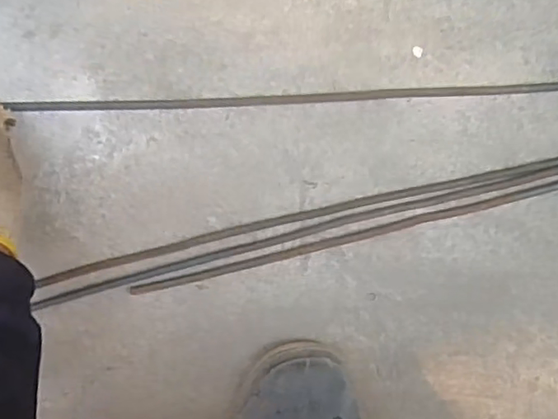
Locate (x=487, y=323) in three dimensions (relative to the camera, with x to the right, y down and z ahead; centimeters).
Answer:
(17.2, 9.4, 47.0)

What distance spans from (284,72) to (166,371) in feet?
0.87

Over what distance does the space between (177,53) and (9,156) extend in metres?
0.15

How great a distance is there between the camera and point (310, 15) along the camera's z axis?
0.47 m

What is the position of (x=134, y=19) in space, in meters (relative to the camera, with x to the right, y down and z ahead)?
(-0.112, -0.149, 0.486)

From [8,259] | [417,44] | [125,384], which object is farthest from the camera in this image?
[125,384]

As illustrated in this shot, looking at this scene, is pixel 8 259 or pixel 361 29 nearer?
pixel 8 259

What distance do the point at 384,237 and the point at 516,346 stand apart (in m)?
0.14

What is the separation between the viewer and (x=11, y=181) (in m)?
0.43

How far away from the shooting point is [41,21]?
498 mm

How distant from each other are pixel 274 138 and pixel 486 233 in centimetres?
18.7

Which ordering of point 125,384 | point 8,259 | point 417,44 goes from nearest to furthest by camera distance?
point 8,259
point 417,44
point 125,384

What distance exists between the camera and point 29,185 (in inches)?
19.91

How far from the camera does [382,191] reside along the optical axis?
47.3 centimetres

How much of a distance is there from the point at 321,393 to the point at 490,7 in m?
0.33

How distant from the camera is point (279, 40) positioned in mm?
475

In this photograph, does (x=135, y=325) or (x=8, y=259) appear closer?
(x=8, y=259)

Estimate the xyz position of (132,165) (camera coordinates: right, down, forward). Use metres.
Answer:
(-0.118, -0.035, 0.496)

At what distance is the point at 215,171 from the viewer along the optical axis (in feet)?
1.60

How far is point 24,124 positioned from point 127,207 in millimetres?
105

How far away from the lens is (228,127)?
483 mm

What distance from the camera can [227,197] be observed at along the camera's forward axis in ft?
1.59

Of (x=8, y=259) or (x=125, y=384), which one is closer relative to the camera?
(x=8, y=259)
